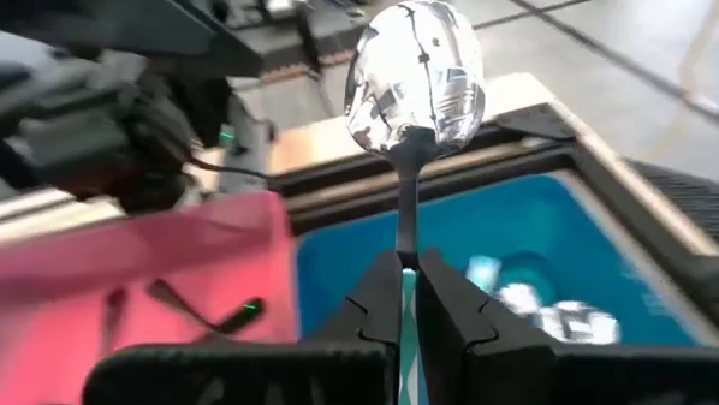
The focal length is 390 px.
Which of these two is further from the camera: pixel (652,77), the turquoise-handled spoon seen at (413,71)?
pixel (652,77)

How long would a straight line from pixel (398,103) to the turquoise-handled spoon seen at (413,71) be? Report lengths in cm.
0.9cm

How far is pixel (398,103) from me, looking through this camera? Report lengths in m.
0.102m

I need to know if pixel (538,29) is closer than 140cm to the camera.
nope

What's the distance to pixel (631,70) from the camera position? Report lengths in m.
1.867m

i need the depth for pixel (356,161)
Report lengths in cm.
38.5cm

